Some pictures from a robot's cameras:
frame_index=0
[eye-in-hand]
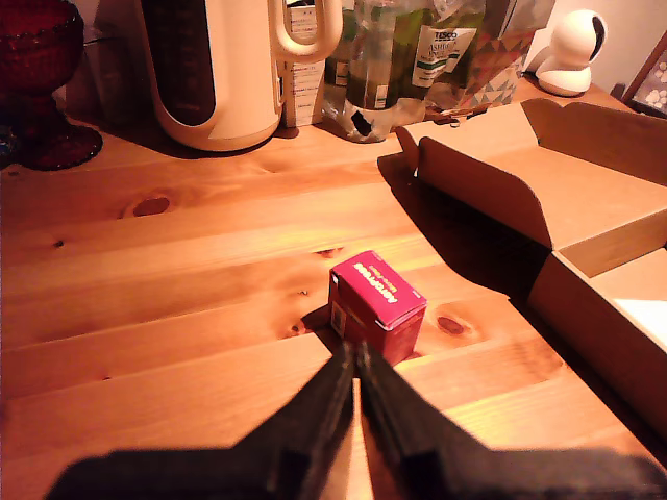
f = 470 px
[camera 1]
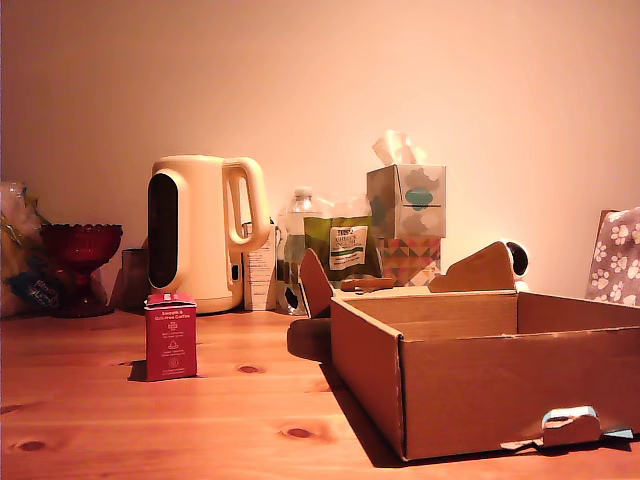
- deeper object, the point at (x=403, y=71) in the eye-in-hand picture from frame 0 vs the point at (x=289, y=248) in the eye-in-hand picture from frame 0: the point at (x=403, y=71) in the eye-in-hand picture from frame 0
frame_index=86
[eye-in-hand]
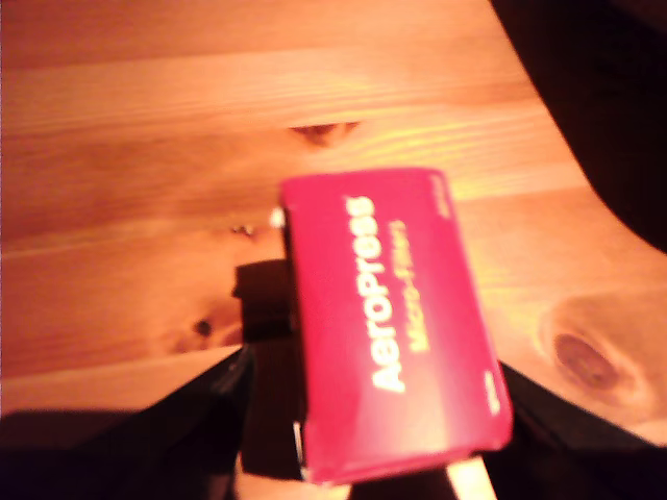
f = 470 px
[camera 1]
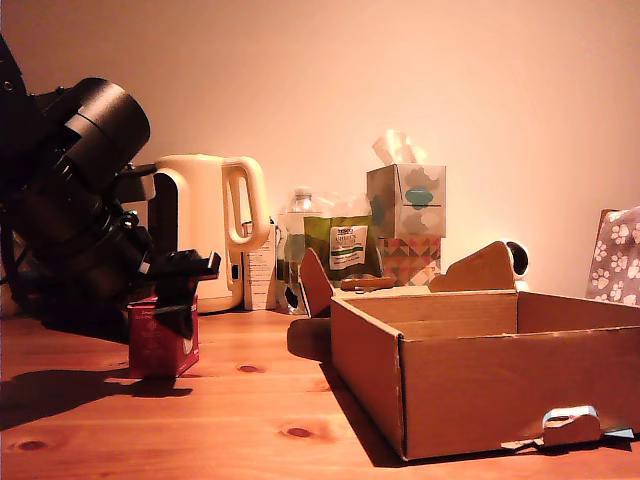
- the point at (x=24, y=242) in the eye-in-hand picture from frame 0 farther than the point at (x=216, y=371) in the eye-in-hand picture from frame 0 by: 8.4 centimeters
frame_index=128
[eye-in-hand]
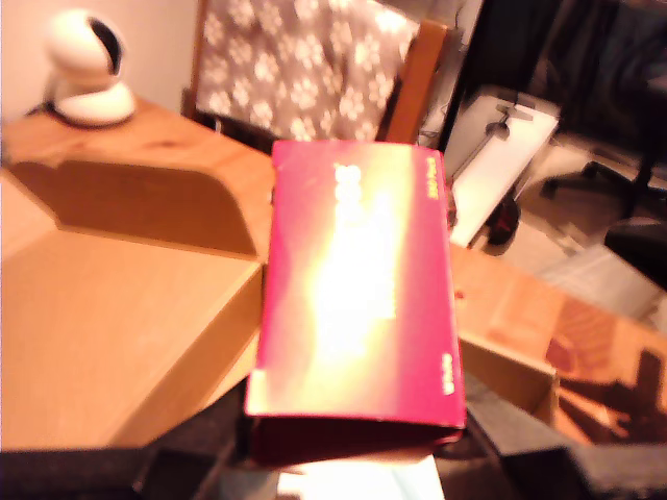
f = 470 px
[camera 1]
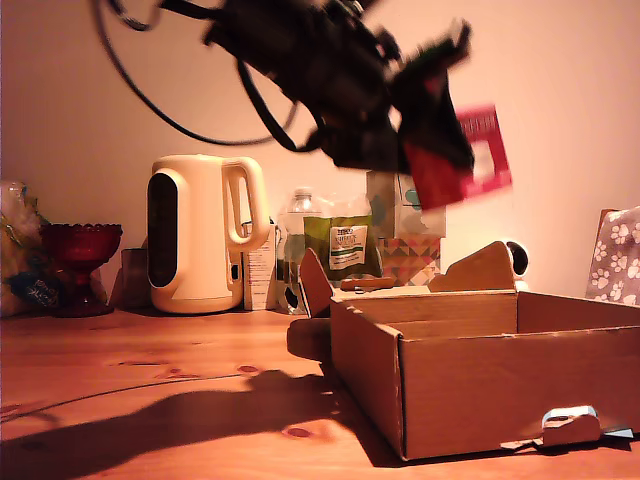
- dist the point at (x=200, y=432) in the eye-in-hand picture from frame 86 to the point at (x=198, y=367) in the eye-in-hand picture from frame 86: 5.3 centimeters
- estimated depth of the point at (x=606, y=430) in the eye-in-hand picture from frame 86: 8.1 centimeters
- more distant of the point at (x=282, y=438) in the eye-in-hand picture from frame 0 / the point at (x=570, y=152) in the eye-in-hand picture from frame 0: the point at (x=570, y=152) in the eye-in-hand picture from frame 0
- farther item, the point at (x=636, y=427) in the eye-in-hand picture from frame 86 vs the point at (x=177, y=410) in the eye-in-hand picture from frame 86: the point at (x=636, y=427) in the eye-in-hand picture from frame 86
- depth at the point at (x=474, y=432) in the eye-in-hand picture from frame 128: 8.2 centimeters
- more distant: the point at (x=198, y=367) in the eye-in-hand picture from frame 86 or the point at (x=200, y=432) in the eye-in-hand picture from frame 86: the point at (x=198, y=367) in the eye-in-hand picture from frame 86
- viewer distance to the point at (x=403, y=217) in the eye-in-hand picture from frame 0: 48.6 centimeters
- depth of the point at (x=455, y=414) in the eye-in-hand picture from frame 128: 7.2 centimeters
